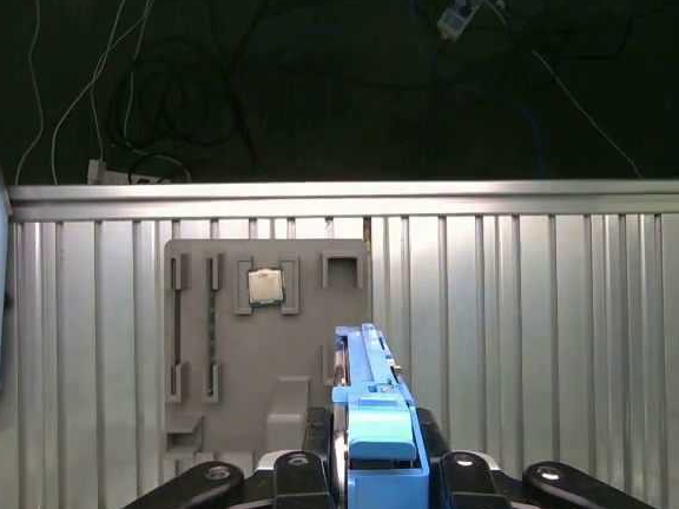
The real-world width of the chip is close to 35mm.
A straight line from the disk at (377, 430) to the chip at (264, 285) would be 356mm long.
